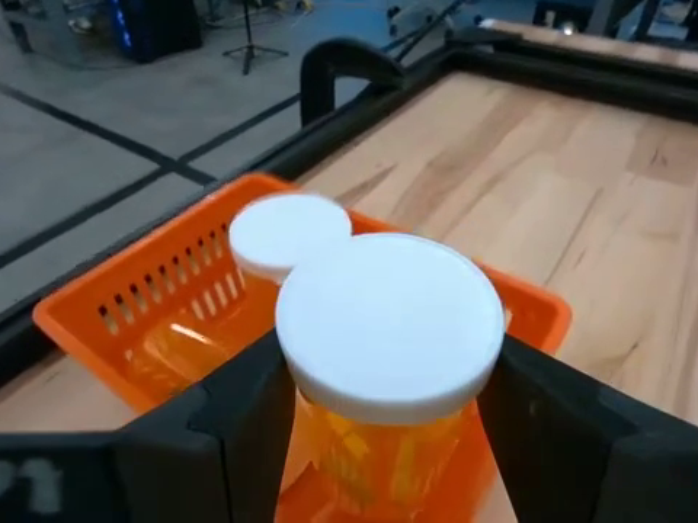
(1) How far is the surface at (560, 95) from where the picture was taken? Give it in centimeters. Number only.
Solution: 41
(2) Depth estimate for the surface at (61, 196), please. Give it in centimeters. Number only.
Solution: 180
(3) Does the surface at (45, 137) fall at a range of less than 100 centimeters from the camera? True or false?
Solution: False.
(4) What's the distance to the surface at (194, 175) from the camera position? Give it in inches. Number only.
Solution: 75
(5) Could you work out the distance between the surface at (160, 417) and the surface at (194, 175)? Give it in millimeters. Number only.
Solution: 1973
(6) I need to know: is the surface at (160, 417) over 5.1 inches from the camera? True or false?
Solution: False.
